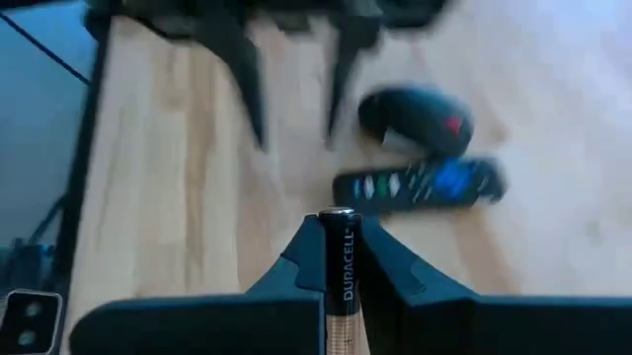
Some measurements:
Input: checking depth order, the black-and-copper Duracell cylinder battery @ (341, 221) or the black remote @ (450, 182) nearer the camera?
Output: The black-and-copper Duracell cylinder battery is nearer.
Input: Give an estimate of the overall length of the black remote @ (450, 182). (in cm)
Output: I make the black remote @ (450, 182) about 14.6 centimetres.
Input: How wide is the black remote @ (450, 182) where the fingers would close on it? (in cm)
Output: About 4.1 centimetres, judging by the image.
